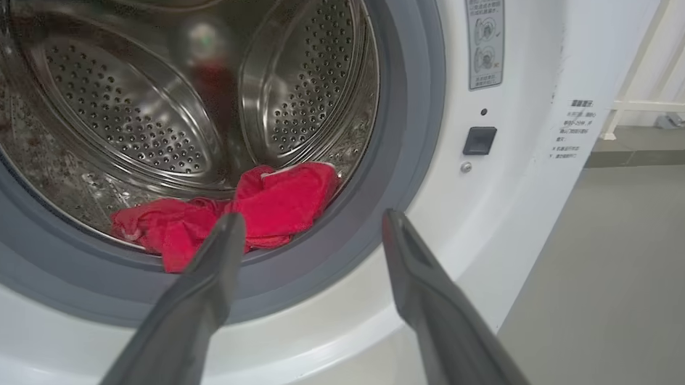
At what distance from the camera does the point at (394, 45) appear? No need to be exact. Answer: 23 centimeters.
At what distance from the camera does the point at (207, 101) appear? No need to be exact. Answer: 54 centimeters.
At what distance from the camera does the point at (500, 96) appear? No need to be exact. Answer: 26 centimeters.
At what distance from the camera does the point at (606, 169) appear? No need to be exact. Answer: 156 centimeters.
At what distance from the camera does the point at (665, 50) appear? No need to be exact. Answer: 150 centimeters.
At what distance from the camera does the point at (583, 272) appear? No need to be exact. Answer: 94 centimeters.
